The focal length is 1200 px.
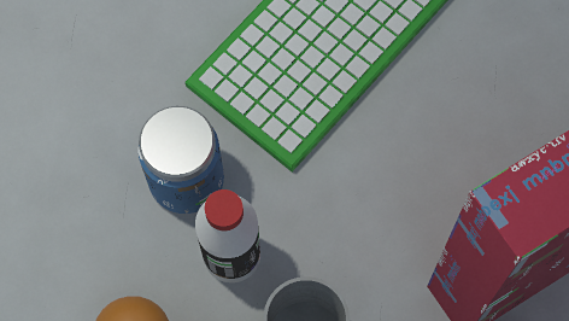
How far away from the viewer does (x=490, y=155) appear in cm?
109.3

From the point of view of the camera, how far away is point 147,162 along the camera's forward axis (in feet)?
3.237

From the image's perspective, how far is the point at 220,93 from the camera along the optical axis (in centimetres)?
109.6

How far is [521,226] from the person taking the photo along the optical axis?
79.4cm

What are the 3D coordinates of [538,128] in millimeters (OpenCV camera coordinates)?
(229, -29, 1101)

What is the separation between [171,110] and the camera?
100.1 cm

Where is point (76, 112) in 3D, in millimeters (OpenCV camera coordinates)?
(-193, -44, 1109)

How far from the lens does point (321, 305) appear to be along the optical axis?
41.05 inches

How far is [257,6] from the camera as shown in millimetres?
1131

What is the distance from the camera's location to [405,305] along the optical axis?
104.7 centimetres

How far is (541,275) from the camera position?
94.9 cm
